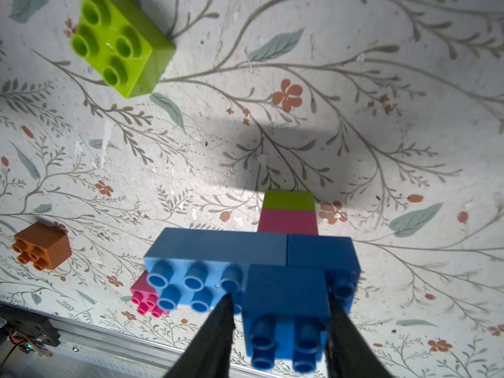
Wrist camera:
How far past the fingertips, in the pointing direction, is the pink brick at 277,221?
Approx. 1.4 inches
How far past the fingertips, in the pointing direction, is the lime green square studded brick at 118,40?
Approx. 1.9 inches
aligned with the lime green square studded brick at 118,40 within 2 inches? True or false?
False
